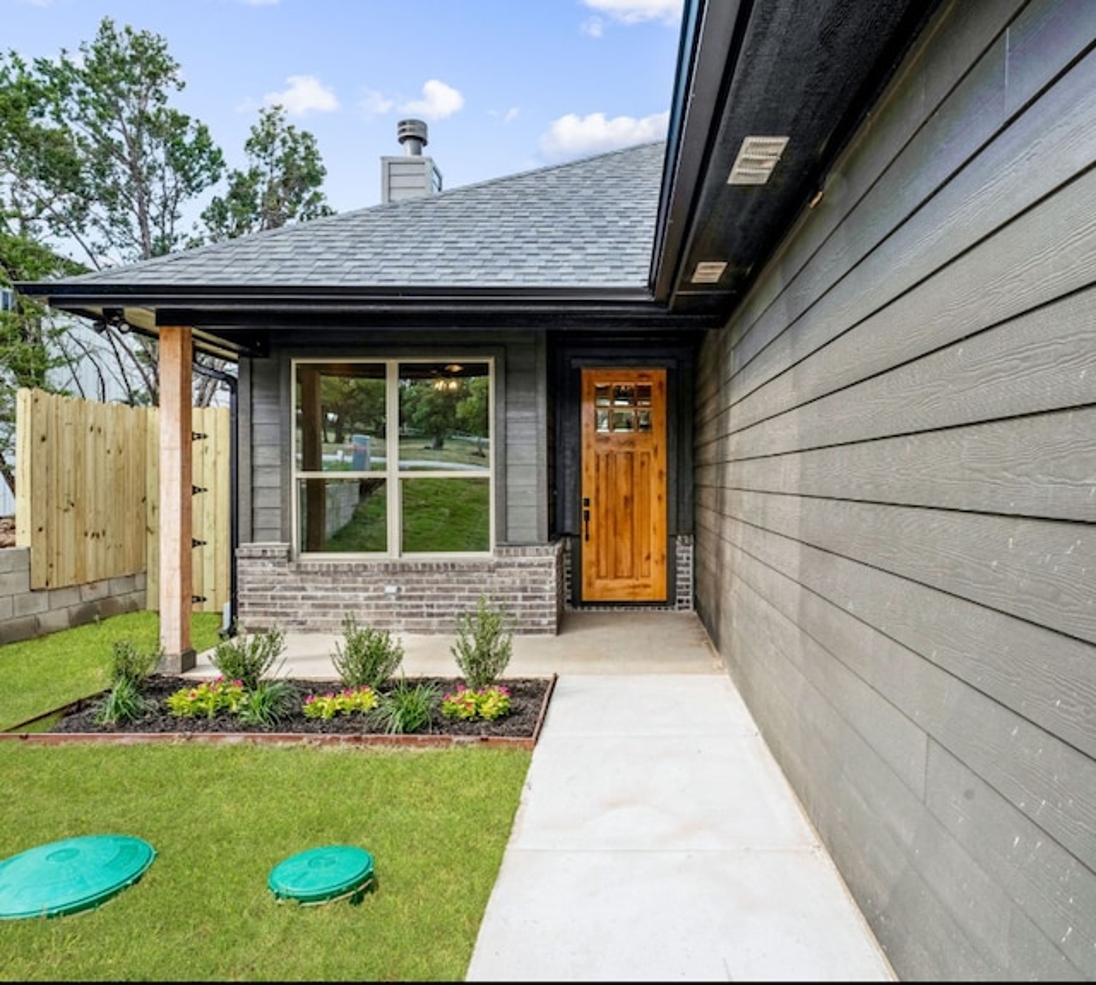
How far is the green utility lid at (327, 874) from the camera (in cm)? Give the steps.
Edges: (267, 883), (375, 865)
Physical span ≈ 33.0 cm
Span in the image = √((375 − 267)² + (883 − 865)²) = 109 px
Focal length ≈ 740 px
Distance = focal length × physical span / span in the image = 740 × 33.0 / 109 = 224.0 cm
